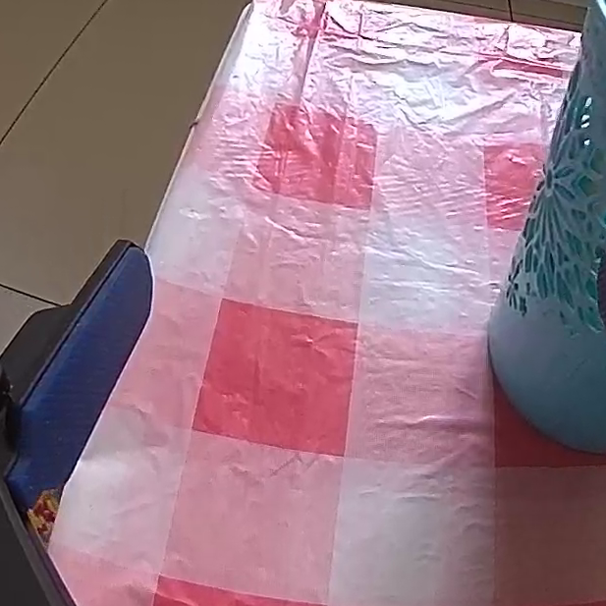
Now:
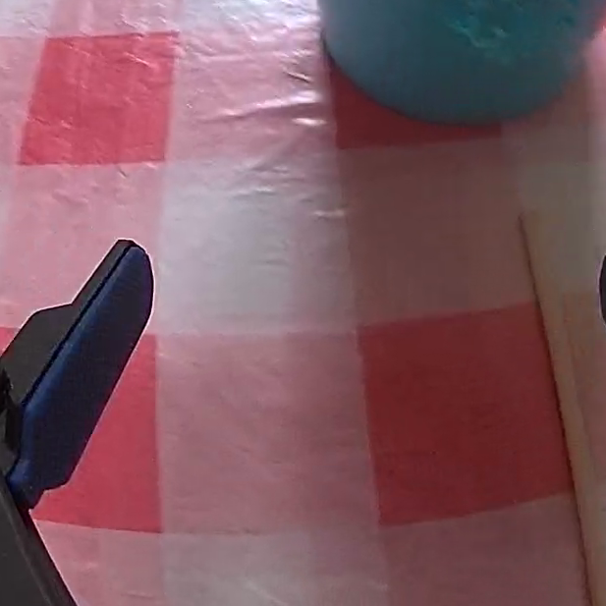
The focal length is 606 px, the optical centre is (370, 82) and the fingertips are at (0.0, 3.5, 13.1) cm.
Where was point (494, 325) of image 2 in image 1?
out of view
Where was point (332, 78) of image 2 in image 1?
[495, 397]
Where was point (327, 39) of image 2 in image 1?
[495, 361]
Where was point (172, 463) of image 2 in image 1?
out of view
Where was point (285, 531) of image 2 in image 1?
out of view
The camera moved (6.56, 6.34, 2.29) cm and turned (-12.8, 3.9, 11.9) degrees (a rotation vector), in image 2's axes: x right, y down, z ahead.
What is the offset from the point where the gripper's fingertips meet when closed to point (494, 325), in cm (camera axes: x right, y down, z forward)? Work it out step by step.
Match in image 1: out of view, so can't triangulate
Estimated depth ≈ 15.7 cm
Right of the camera ≈ 3.5 cm
Down from the camera ≈ 6.8 cm
Offset = (right, down, depth) - fingertips = (3.5, 6.8, 15.7) - (0.0, 3.5, 13.1) = (3.5, 3.3, 2.6) cm
Between the fingers? no
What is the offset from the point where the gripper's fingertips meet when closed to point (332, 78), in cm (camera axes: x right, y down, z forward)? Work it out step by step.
Match in image 1: (495, 397)
Lens distortion: too large to triangulate
Estimated depth ≈ 20.8 cm
Right of the camera = (x - centre x) * depth / focal length = (332 - 370) * 20.8 / 606 = -1.3 cm
Down from the camera = (y - centre y) * depth / focal length = (78 - 82) * 20.8 / 606 = -0.1 cm
Offset = (right, down, depth) - fingertips = (-1.3, -0.1, 20.8) - (0.0, 3.5, 13.1) = (-1.3, -3.6, 7.7) cm
Between the fingers? no
